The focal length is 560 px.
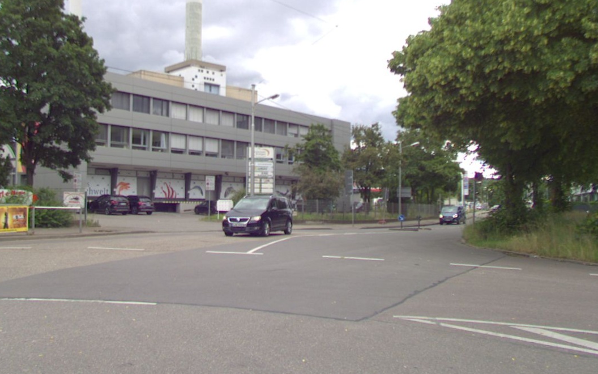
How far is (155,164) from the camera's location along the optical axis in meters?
53.3

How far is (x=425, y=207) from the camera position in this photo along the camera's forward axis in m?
73.0

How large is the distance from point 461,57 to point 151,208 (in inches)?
1437

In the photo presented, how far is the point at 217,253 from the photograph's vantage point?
14683mm

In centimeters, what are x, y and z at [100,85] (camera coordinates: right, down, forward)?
(-956, -477, 2602)

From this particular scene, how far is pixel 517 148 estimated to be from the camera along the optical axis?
77.5 feet

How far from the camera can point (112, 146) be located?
5283 cm

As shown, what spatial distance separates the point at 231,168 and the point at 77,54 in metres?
39.5

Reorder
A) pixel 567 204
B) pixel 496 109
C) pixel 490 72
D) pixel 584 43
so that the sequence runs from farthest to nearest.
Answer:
pixel 567 204
pixel 496 109
pixel 490 72
pixel 584 43

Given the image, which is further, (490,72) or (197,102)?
(197,102)

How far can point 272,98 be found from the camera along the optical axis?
37032mm

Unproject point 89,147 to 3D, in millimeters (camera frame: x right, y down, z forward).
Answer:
(-9699, -1791, 25013)

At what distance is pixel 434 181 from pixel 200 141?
34.4m

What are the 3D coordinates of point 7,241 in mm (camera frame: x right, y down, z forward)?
(-9194, 1680, 16787)

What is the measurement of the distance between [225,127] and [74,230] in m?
39.4

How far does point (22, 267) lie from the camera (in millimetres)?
10372

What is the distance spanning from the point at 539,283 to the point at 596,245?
24.3 feet

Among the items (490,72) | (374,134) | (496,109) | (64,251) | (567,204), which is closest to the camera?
(64,251)

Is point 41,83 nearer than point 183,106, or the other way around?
point 41,83

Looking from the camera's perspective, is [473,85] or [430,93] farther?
[430,93]

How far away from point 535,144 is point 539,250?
20.8ft

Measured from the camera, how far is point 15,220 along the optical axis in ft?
57.9

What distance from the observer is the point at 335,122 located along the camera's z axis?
79265 millimetres
